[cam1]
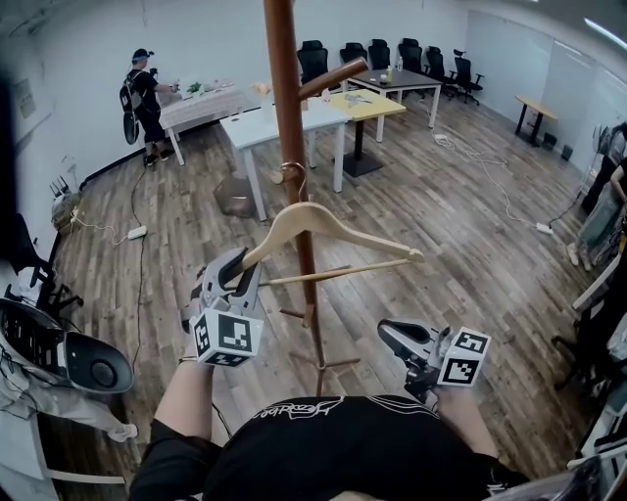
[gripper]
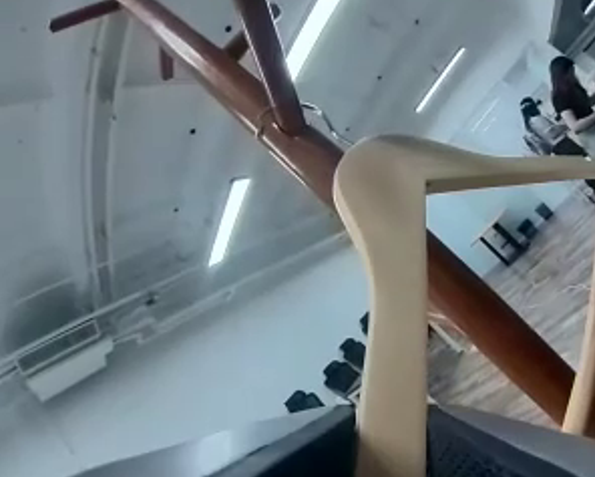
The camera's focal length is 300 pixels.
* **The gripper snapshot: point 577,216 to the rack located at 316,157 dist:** 4.6m
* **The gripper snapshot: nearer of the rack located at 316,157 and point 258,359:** the rack located at 316,157
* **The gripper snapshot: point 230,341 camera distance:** 4.0m
